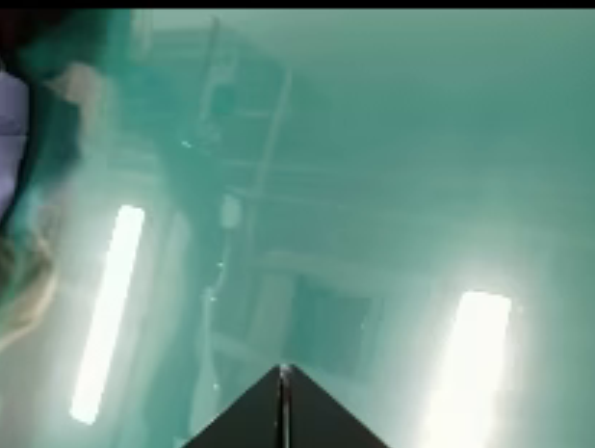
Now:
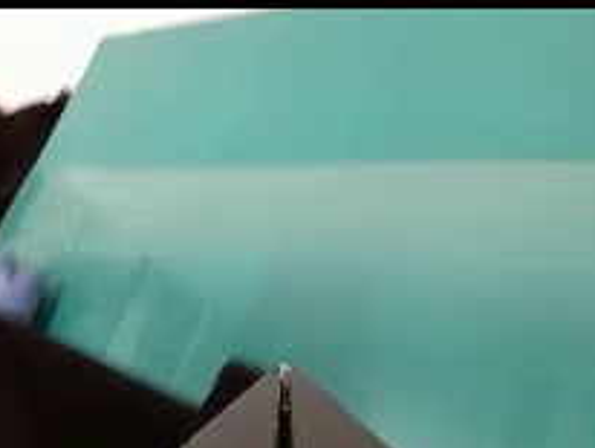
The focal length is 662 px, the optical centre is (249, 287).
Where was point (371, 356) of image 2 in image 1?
[416, 124]
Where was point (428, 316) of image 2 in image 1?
[498, 50]
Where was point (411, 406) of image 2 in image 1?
[474, 187]
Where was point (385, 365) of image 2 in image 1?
[436, 133]
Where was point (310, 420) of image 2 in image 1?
on the gripper
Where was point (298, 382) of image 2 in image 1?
on the gripper
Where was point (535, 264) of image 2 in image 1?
out of view
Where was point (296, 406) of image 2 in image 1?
on the gripper
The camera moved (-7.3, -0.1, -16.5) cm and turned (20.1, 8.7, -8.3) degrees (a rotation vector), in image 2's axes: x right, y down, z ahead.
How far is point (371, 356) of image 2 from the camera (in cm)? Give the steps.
In image 1: (416, 124)
Lens distortion: small
Without the rotation = (416, 124) rotated by (-20.1, -8.7, 8.3) degrees = (314, 378)
Parallax in x = 314 - 371 = -57 px
Pixels from centre = 314 - 249 = 65 px
Depth = (focal length * move right - pixels from centre * move ahead) / parallax = (662 * (-7.3) - 65 * (-16.5)) / (-57) = (-4832.6 - (-1072.5)) / (-57) = -3760.1 / (-57) = 66.0 cm
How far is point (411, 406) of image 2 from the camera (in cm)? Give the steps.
In image 1: (474, 187)
Lens distortion: small
Without the rotation = (474, 187) rotated by (-20.1, -8.7, 8.3) degrees = (364, 447)
Parallax in x = 364 - 411 = -47 px
Pixels from centre = 364 - 249 = 115 px
Depth = (focal length * move right - pixels from centre * move ahead) / parallax = (662 * (-7.3) - 115 * (-16.5)) / (-47) = (-4832.6 - (-1897.5)) / (-47) = -2935.1 / (-47) = 62.4 cm
